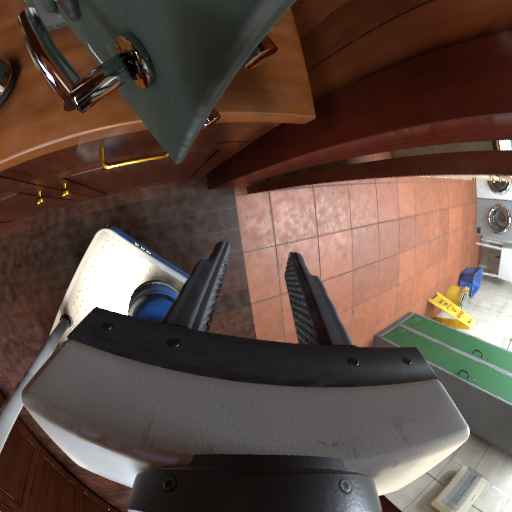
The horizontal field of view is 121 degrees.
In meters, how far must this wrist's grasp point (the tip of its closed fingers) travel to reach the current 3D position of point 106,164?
0.288

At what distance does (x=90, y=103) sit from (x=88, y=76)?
0.051 feet

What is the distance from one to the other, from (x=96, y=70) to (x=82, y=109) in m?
0.022

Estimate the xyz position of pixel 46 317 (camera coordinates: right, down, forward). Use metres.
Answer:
(-1.083, 0.318, 0.893)

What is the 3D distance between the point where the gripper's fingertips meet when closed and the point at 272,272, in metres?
1.164

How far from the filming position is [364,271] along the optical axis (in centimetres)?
168.4

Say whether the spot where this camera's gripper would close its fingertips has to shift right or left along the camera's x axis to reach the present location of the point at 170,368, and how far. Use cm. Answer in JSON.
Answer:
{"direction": "left", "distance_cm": 2.5}

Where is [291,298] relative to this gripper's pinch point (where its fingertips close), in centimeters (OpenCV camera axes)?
(2.3, 2.6, -4.3)

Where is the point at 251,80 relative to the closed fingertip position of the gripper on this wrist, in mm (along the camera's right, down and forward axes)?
(-8, -236, 55)

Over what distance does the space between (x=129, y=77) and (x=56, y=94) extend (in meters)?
0.042

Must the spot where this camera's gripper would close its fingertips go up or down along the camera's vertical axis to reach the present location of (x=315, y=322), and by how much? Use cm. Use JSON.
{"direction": "down", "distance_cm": 2.9}

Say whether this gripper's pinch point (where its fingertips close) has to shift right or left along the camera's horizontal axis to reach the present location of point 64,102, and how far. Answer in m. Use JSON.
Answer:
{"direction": "left", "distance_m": 0.100}

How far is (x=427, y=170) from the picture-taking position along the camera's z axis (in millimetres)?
361

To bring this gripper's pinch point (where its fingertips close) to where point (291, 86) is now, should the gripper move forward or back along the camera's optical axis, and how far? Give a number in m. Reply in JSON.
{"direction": "forward", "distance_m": 0.078}

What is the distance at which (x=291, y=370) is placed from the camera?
66 millimetres

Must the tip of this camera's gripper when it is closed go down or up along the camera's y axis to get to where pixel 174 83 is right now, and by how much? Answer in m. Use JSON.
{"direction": "up", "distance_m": 0.087}

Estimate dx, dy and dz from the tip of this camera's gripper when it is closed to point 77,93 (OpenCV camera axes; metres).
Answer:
(-0.092, -0.085, -0.129)

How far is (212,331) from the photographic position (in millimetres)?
1281

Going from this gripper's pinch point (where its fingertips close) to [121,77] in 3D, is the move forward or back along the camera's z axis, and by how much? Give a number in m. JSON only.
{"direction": "back", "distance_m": 0.119}

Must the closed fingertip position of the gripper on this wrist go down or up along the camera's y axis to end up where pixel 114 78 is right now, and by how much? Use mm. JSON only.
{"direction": "up", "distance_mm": 96}
